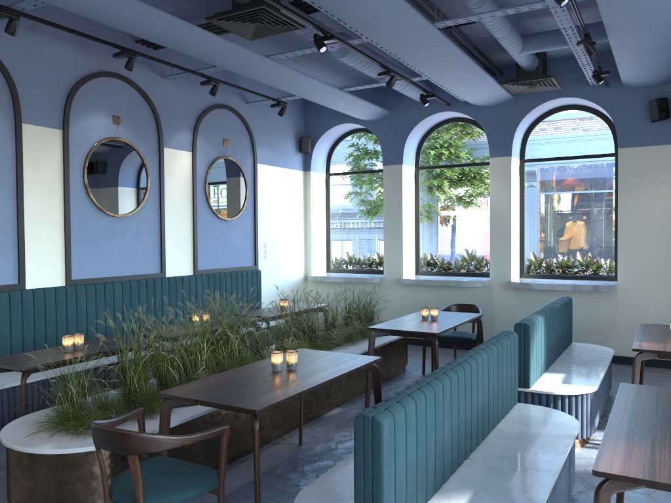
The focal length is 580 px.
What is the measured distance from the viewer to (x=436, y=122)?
345 inches

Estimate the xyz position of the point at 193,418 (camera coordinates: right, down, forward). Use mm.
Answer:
(-913, 1078, 3740)

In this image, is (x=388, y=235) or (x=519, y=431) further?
(x=388, y=235)

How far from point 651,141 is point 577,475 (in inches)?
187

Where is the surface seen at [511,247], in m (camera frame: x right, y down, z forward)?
(2.38, -0.06, 7.87)

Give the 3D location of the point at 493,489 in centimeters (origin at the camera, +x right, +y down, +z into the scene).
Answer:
(72, 109, 266)

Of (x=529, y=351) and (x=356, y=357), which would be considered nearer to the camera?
(x=356, y=357)

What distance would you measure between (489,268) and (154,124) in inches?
198

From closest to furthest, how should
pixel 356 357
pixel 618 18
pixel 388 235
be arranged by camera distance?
pixel 356 357, pixel 618 18, pixel 388 235

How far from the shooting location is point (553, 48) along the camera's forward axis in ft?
20.1

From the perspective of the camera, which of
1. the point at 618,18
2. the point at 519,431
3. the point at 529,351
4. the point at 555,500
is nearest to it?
the point at 555,500

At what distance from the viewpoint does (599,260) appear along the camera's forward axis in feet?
25.6

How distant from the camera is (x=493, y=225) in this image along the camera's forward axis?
7.98m

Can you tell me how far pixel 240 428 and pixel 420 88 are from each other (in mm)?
4855

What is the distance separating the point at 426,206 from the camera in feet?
29.5

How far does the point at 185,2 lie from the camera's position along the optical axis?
564 cm

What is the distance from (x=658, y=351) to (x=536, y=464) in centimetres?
195

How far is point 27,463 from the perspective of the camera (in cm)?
322

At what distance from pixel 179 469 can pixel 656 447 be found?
6.98 feet

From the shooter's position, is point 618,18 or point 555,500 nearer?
point 555,500

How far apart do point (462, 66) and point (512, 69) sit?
78.6 inches

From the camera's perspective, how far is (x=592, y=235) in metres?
7.82

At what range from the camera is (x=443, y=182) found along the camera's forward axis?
8.84 m
